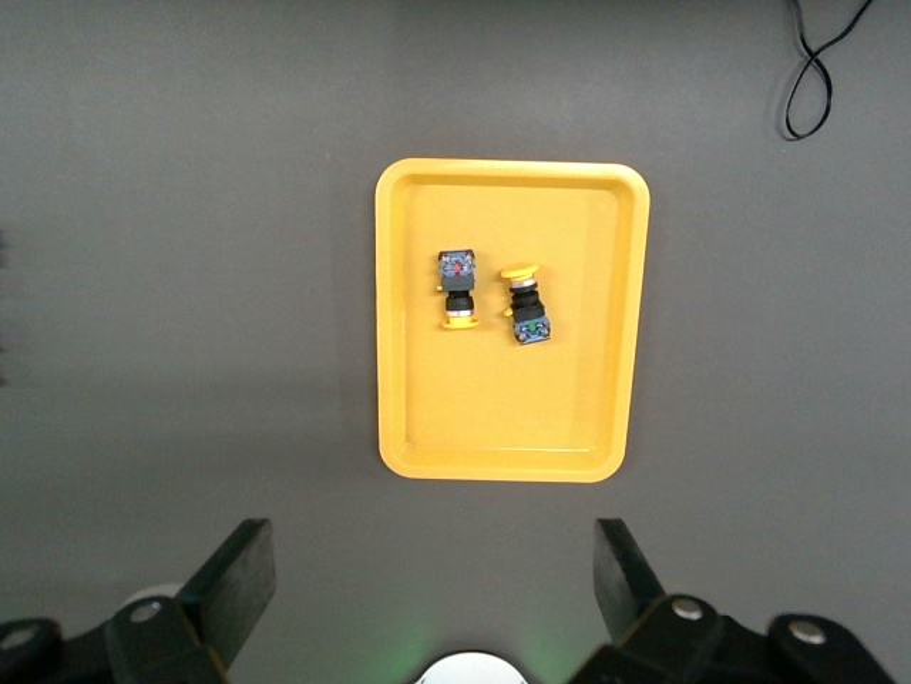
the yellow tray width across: 26.3 cm
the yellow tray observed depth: 61.1 cm
